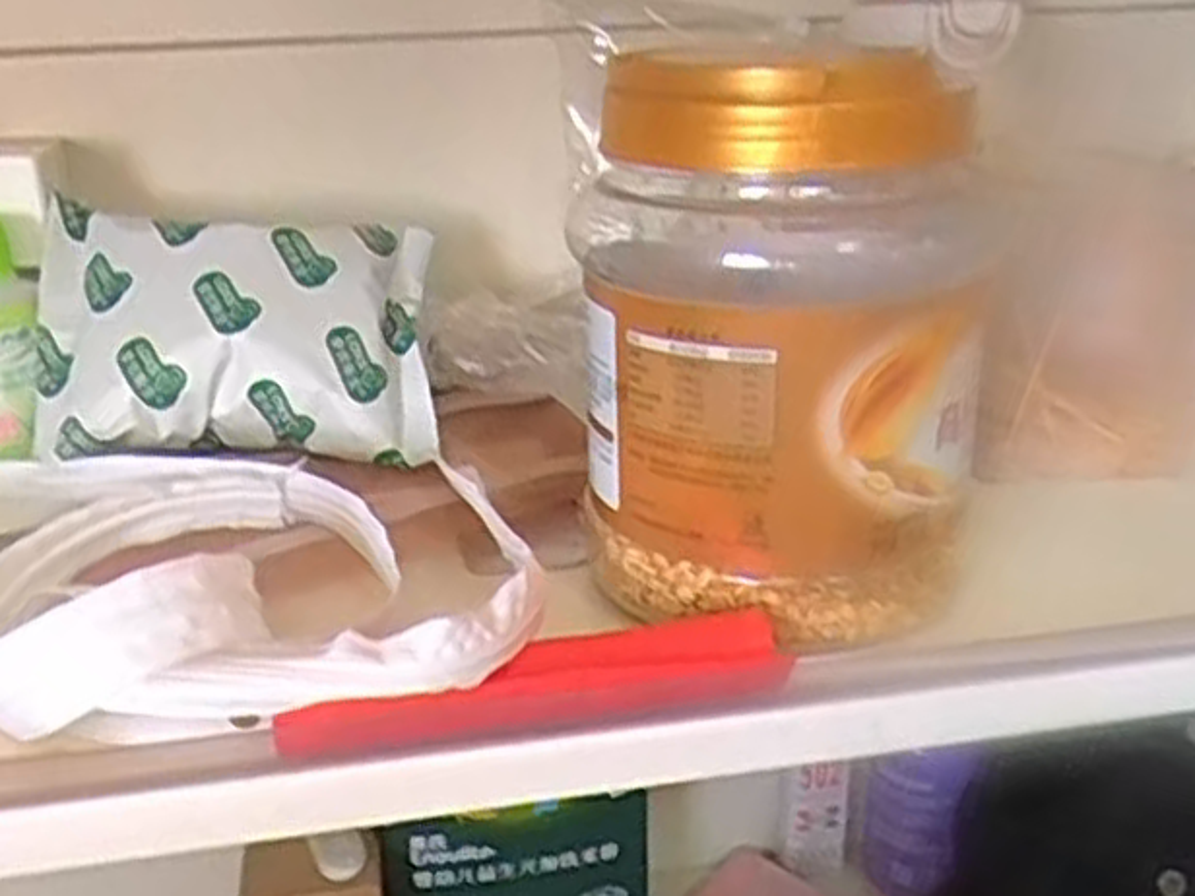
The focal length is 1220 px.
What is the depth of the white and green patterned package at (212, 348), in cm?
47.8
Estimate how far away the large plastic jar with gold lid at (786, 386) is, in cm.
38.4
